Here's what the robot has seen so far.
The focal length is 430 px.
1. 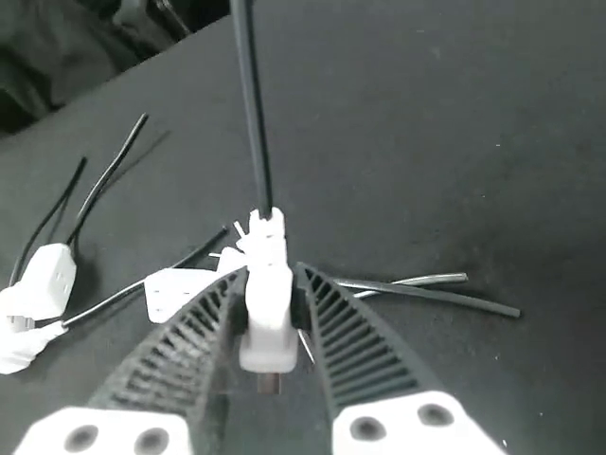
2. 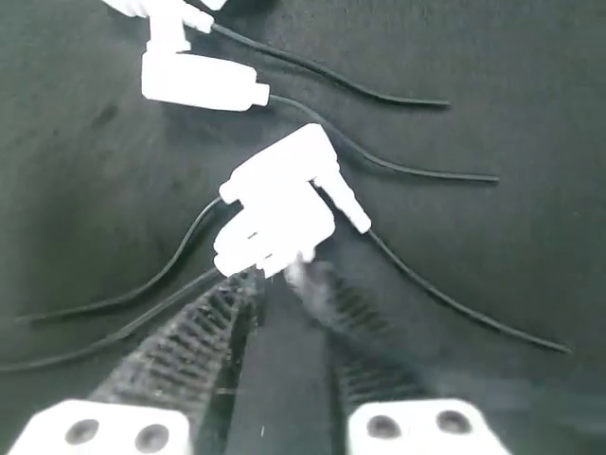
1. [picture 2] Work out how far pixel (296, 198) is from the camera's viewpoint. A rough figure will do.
~20 centimeters.
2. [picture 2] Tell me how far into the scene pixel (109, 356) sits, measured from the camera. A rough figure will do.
~22 centimeters.
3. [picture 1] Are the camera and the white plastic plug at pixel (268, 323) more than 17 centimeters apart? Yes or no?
No.
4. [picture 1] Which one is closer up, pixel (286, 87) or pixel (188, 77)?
Pixel (286, 87).
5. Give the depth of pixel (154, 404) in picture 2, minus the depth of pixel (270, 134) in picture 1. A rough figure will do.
-24 centimeters.
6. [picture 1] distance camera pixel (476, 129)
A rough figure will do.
~26 centimeters.
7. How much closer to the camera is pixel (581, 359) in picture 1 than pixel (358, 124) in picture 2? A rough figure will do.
4 centimeters.
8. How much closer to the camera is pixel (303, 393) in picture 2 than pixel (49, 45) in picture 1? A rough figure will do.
29 centimeters.
